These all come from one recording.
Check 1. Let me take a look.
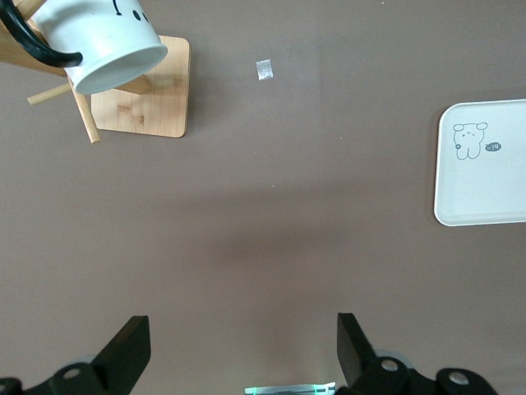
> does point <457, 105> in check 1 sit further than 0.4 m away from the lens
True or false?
True
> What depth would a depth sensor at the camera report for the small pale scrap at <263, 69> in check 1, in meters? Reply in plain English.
Close to 0.528 m.
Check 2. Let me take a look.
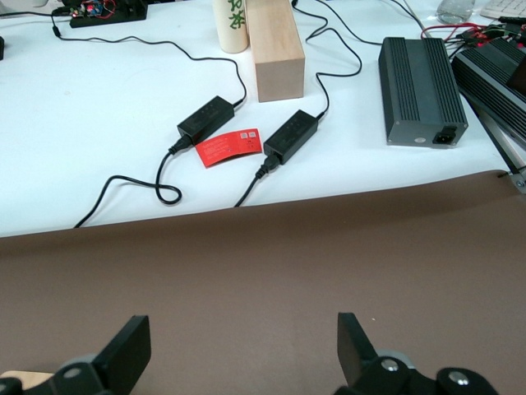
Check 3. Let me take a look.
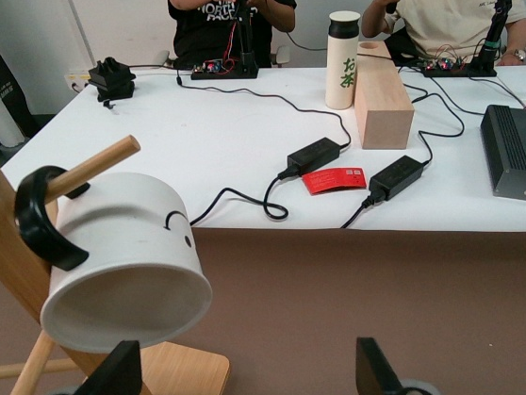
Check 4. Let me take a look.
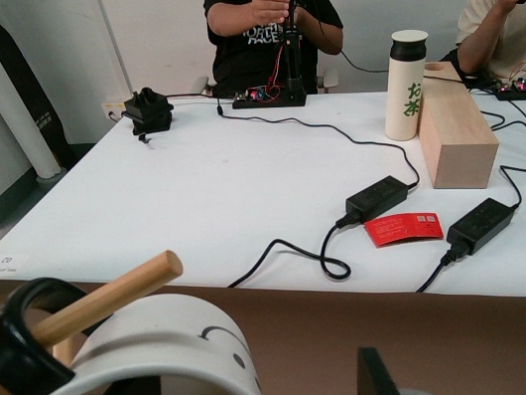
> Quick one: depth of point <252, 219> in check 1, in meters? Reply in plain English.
Depth: 0.587 m.
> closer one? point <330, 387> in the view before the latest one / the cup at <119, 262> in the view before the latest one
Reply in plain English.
Looks like the cup at <119, 262> in the view before the latest one.
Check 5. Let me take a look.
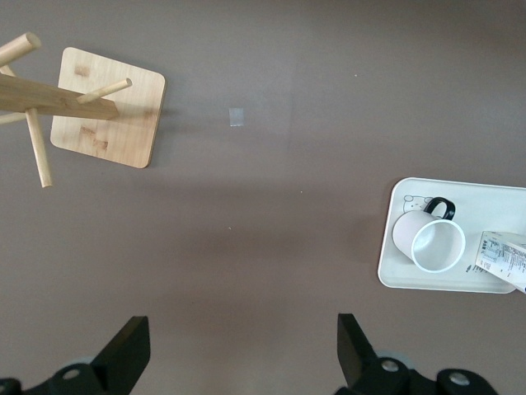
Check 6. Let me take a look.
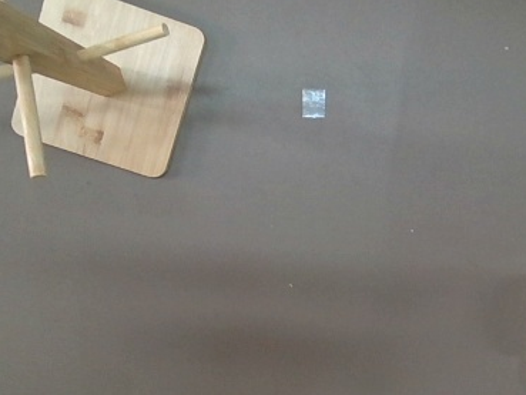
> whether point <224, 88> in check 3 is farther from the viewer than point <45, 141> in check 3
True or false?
True
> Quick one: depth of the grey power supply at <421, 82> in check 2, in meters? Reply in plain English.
That's 0.573 m.
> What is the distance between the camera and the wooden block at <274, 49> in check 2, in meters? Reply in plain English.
Roughly 0.591 m from the viewpoint.
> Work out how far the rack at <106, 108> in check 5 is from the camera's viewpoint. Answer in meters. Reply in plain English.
It's 0.478 m away.
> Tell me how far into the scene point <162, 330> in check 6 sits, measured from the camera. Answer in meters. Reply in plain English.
Close to 0.608 m.
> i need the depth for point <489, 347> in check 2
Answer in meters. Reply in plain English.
Around 0.390 m.
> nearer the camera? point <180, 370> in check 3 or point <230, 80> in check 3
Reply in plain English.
That would be point <180, 370> in check 3.
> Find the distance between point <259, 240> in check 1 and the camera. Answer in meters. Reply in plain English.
About 0.597 m.
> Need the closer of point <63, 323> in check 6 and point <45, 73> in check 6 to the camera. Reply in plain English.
Going with point <45, 73> in check 6.
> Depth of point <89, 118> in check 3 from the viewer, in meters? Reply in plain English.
Depth: 0.941 m.
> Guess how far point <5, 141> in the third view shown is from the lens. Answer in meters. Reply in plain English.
About 2.134 m.
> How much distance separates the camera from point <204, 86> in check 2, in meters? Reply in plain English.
Somewhere near 0.680 m.
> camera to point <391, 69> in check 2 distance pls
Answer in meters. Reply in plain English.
It's about 0.598 m away.
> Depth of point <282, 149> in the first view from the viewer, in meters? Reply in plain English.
0.558 m, roughly.
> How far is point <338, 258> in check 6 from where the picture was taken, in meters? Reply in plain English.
Point <338, 258> in check 6 sits about 0.597 m away.
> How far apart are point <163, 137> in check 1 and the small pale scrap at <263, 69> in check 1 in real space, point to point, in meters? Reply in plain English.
Approximately 0.207 m.
